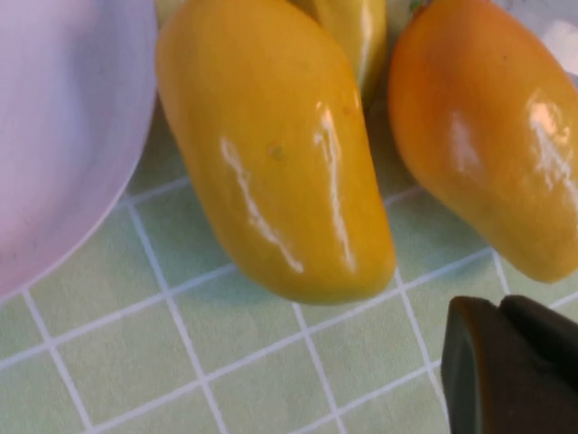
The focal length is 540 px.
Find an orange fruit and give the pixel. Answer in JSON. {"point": [488, 136]}
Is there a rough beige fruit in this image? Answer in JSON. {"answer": false}
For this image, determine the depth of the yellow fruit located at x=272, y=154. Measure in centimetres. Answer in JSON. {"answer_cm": 16.6}
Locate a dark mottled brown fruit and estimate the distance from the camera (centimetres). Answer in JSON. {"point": null, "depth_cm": null}
